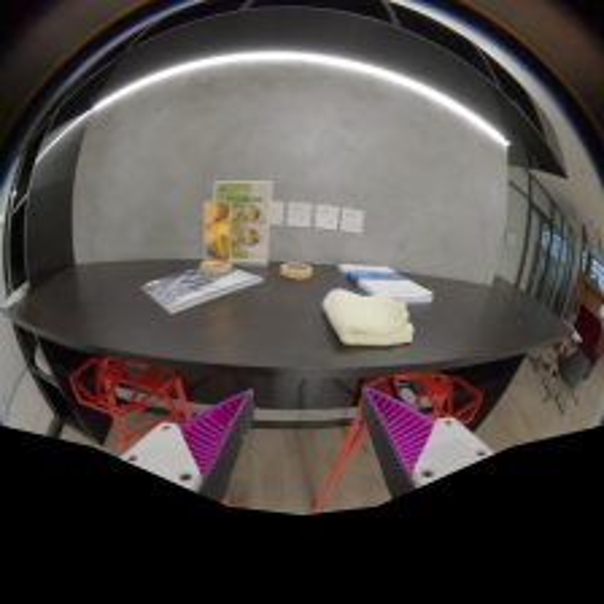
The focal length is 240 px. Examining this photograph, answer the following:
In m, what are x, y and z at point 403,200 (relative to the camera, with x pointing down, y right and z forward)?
(-0.415, 0.415, 0.849)

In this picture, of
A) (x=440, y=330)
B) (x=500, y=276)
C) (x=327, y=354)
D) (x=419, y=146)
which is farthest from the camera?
(x=500, y=276)

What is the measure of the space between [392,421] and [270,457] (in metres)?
1.307

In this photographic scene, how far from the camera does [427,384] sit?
28.31 inches

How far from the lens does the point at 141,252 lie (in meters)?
0.830

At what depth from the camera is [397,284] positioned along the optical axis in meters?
0.732

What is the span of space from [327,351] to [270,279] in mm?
386

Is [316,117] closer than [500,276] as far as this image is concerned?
Yes

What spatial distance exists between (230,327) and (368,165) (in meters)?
0.778

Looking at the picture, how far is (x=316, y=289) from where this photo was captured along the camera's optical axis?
0.681m

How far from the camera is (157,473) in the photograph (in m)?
0.054

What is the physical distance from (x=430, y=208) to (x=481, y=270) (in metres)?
0.502

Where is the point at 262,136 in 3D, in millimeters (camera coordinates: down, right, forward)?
(-615, -147, 710)

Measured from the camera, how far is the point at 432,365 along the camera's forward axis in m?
0.402

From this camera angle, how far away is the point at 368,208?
85.5cm

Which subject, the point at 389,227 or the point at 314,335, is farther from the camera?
the point at 389,227

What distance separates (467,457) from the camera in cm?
5.6

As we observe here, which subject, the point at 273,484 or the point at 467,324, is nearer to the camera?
the point at 467,324

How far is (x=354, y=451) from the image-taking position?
3.916ft

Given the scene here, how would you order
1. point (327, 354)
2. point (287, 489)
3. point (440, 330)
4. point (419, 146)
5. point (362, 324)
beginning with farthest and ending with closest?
point (287, 489) > point (419, 146) > point (440, 330) > point (362, 324) > point (327, 354)

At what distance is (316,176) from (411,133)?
1.595 feet

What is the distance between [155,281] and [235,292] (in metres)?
0.271

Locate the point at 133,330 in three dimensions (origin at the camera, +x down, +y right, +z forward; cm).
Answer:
(6.0, -35.3, 39.6)
